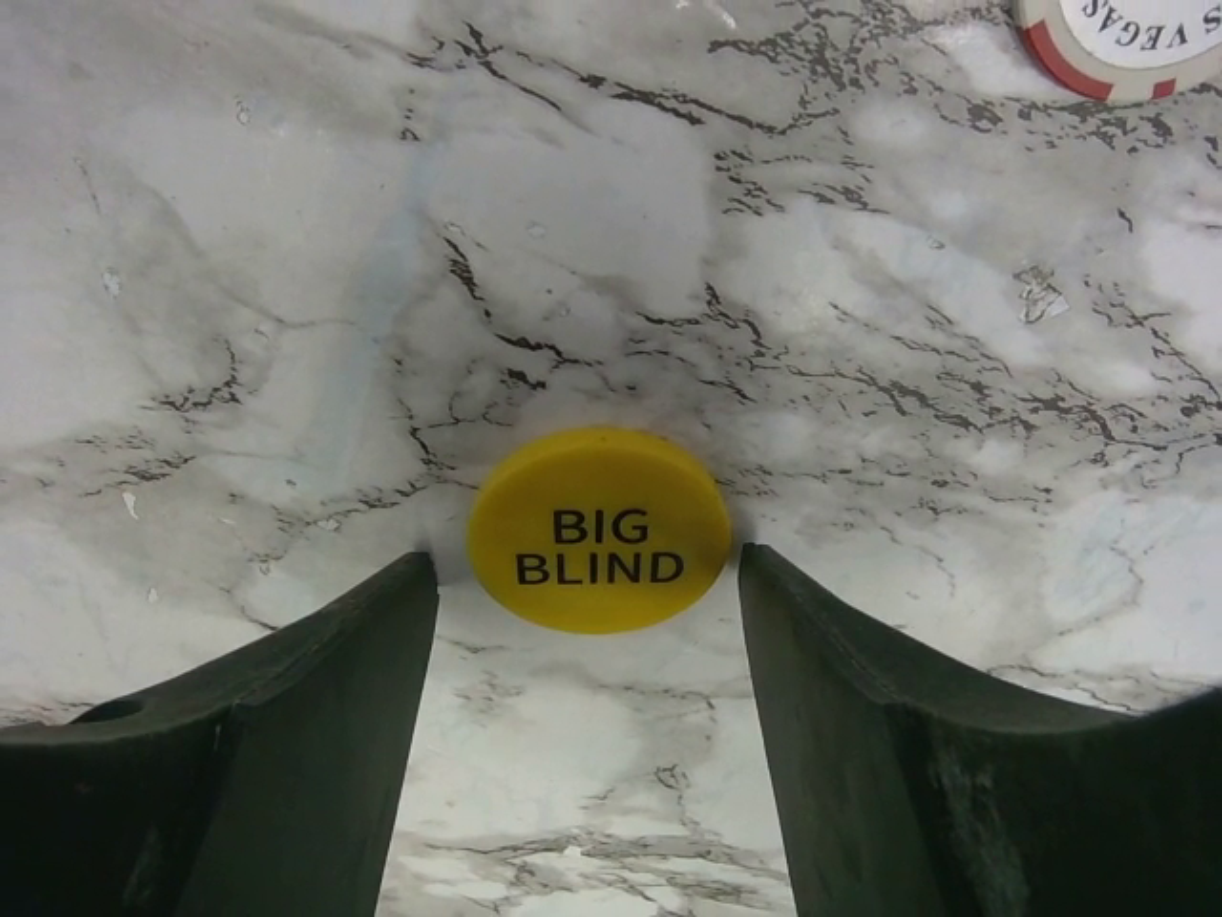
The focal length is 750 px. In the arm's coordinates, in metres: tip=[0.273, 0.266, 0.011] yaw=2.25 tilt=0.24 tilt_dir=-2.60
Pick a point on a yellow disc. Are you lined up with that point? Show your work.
Yellow disc: at (600, 526)
Going straight down, the gripper lands at: (585, 561)
Error right in the image ≈ 0.003 m
Error up in the image ≈ 0.013 m
Image right, in the arm's axes = (cos(yaw), sin(yaw)) = (cos(2.25), sin(2.25)) = (-0.628, 0.778)
Image up, in the arm's axes = (-sin(yaw), cos(yaw)) = (-0.778, -0.628)
Move = error right × image right + error up × image up = 0.003 × (-0.628, 0.778) + 0.013 × (-0.778, -0.628) = (-0.012, -0.006) m
Goal = tip + move = (0.273, 0.266) + (-0.012, -0.006) = (0.261, 0.260) m
Distance to move = √((-0.012)² + (-0.006)²) = 0.013 m
Lined up (within 0.02 m)? 0.013 < 0.02, so yes
